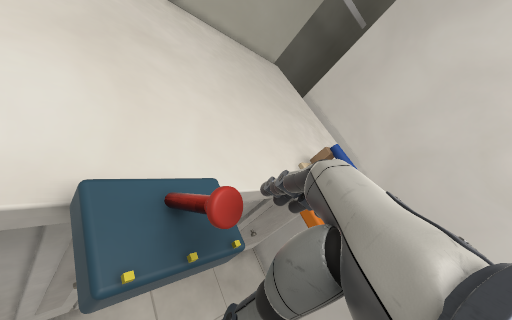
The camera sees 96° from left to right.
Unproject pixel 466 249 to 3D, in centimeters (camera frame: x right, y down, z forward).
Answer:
(6.2, 2.6, 6.8)

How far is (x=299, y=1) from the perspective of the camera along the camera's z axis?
120.1 cm

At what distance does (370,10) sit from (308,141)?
1.83m

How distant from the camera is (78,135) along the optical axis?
1.057 feet

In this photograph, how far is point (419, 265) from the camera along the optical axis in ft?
0.21

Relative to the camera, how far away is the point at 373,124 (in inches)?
45.56

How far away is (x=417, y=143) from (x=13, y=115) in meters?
1.27

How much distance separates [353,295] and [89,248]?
223 mm

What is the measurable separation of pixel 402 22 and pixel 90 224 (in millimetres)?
1417

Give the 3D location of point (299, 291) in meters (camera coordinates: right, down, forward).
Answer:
(0.018, 0.053, 0.094)

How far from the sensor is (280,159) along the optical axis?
2.212 feet

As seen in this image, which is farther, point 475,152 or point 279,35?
point 279,35

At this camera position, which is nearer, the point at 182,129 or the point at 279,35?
the point at 182,129

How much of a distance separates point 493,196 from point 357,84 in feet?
2.41

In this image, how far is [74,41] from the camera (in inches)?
17.24

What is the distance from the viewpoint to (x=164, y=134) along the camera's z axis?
0.43 m

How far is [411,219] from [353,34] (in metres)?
2.57

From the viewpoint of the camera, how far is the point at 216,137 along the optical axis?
21.11 inches

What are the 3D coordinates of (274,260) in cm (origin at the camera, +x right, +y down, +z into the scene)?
(0.9, 4.7, 10.8)

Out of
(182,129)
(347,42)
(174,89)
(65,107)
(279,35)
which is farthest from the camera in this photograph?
(347,42)

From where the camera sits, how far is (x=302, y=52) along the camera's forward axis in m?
2.08

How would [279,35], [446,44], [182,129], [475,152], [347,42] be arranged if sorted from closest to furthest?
1. [182,129]
2. [475,152]
3. [446,44]
4. [279,35]
5. [347,42]

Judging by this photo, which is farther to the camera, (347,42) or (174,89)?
(347,42)
